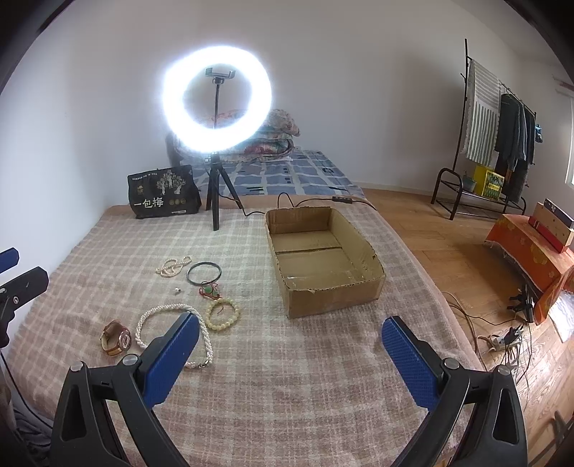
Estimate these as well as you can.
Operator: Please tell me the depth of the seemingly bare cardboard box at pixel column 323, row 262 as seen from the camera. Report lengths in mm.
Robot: 444 mm.
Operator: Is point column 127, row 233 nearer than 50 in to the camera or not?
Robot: Yep.
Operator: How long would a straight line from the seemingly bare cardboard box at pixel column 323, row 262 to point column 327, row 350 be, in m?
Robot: 0.197 m.
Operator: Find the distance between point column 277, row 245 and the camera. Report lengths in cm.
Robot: 48.6 cm.
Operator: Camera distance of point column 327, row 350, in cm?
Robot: 28.6 cm.
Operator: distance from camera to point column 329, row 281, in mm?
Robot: 390 mm.
